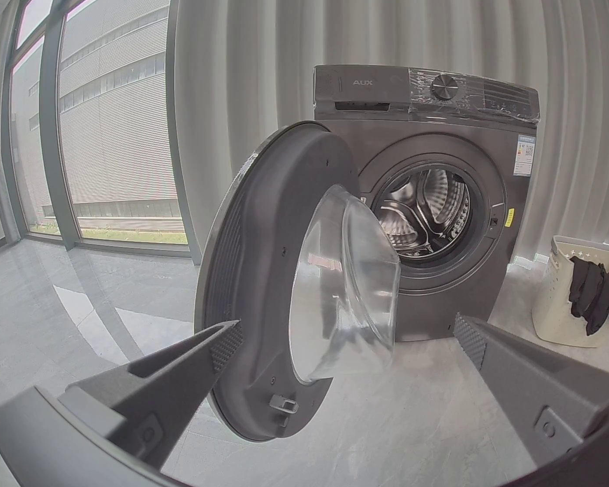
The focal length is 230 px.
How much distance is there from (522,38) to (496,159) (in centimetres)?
91.1

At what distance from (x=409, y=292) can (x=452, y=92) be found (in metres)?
0.550

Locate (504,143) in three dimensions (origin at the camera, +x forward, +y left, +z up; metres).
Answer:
(0.383, -0.482, 0.233)

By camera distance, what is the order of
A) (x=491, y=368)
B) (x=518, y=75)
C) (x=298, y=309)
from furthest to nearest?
1. (x=518, y=75)
2. (x=298, y=309)
3. (x=491, y=368)

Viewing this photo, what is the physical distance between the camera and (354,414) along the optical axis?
0.548m

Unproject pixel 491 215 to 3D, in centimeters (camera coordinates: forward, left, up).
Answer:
(48.1, -49.9, 6.0)

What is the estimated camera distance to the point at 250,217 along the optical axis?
0.538 feet

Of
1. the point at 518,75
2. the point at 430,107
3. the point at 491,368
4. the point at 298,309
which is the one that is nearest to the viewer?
the point at 491,368

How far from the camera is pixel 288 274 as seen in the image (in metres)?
0.202

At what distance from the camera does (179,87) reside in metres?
0.773

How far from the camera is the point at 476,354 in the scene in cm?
7.3

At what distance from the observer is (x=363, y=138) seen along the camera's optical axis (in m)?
0.456

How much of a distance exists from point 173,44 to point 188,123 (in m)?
0.436

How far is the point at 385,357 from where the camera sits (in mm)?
247

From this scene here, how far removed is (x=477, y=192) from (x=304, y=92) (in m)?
0.714

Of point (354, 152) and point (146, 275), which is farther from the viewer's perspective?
point (146, 275)

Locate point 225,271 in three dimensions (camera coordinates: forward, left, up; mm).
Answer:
(155, 54, -20)

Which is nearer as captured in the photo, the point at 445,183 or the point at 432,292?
the point at 432,292

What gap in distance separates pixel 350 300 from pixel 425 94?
45.5 centimetres

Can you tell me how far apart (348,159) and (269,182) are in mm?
210

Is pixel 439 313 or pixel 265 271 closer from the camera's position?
pixel 265 271

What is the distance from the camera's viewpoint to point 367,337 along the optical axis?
239 millimetres

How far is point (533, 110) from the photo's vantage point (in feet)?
1.046
